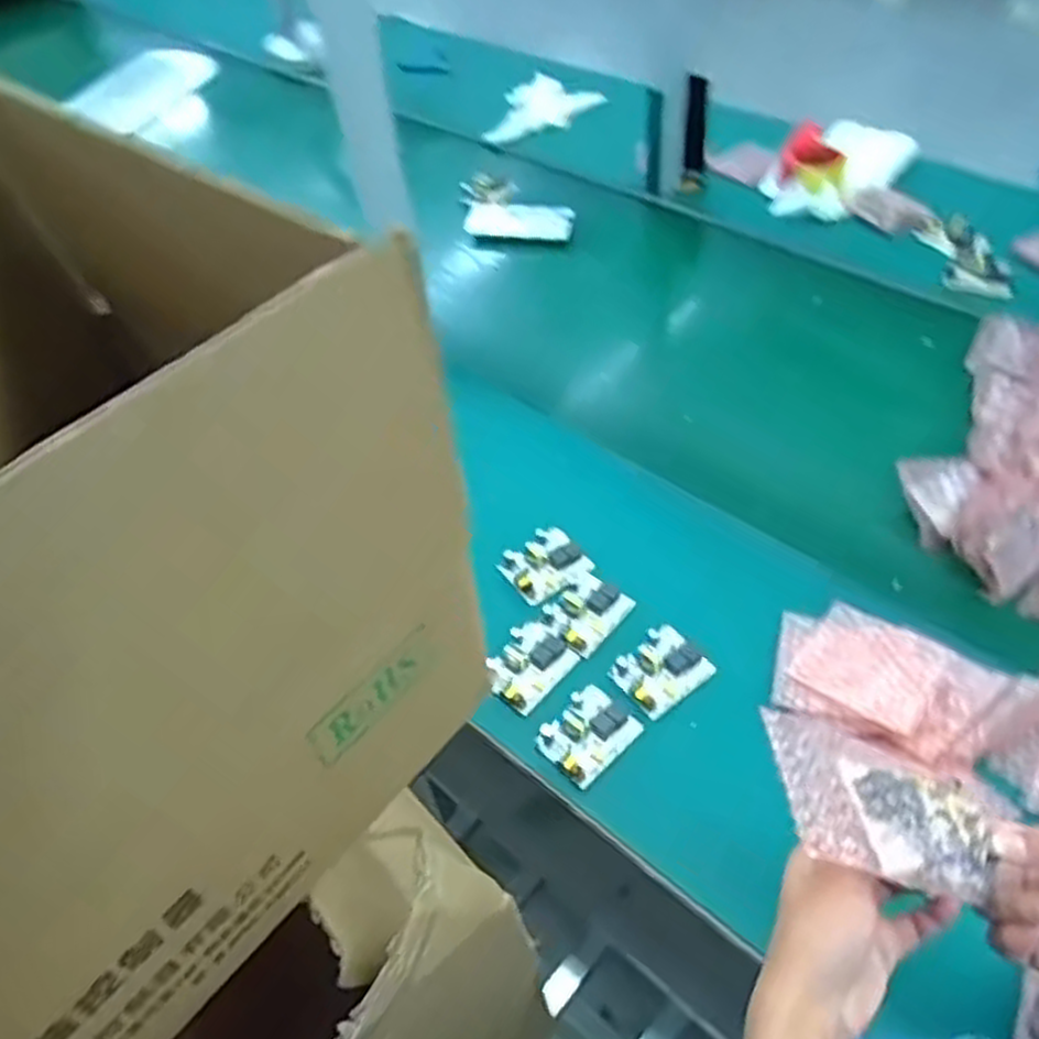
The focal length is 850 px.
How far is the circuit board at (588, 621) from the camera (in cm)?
84.0
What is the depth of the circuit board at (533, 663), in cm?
80.7
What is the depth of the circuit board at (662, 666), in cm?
78.9
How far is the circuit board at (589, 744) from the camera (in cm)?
75.9
